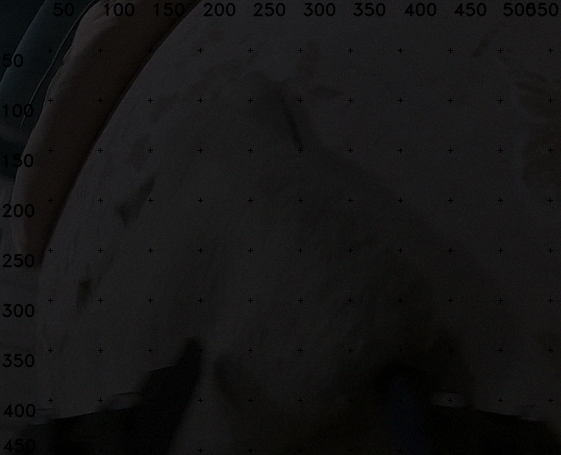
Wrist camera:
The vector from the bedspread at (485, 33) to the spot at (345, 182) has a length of 14.2 centimeters.
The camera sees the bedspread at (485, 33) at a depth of 13.2 centimeters.
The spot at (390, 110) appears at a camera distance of 16.2 centimeters.
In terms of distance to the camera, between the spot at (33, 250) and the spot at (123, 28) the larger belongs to the spot at (33, 250).
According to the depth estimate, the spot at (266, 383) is 11.4 centimeters from the camera.
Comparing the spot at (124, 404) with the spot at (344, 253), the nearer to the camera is the spot at (124, 404).
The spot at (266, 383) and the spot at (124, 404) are 6.3 centimeters apart.
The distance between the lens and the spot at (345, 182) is 16.4 centimeters.
